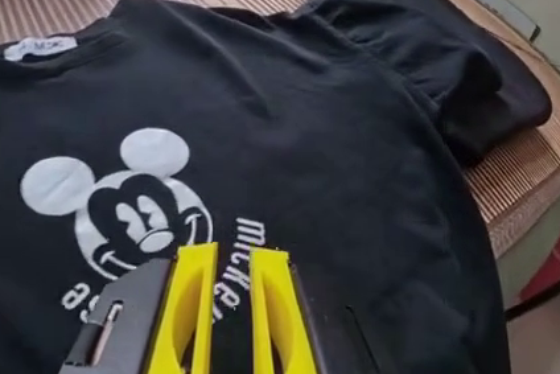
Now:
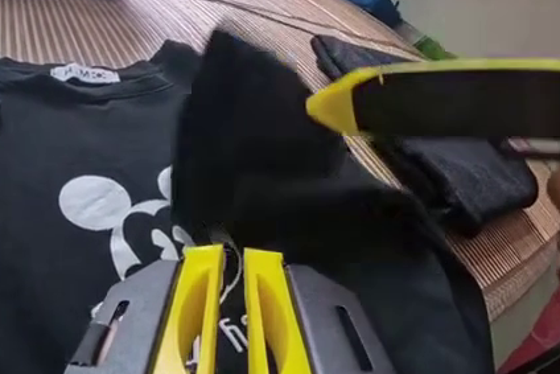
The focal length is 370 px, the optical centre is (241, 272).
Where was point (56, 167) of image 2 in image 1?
[17, 155]
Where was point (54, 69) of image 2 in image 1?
[8, 49]
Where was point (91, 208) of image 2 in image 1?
[55, 192]
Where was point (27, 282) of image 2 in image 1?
[1, 281]
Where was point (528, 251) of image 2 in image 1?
[542, 174]
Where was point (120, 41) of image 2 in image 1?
[79, 0]
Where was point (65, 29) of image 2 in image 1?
[21, 0]
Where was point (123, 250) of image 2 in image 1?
[89, 231]
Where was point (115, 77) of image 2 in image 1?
[72, 42]
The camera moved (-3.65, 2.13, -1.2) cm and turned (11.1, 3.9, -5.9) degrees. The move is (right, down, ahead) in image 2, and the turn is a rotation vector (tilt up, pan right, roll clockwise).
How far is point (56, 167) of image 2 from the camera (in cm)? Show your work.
In image 1: (17, 155)
Lens distortion: too large to triangulate
Depth by eye ≈ 25.6 cm
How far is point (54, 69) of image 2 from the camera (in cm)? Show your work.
In image 1: (8, 49)
Lens distortion: too large to triangulate
Depth by eye ≈ 31.6 cm
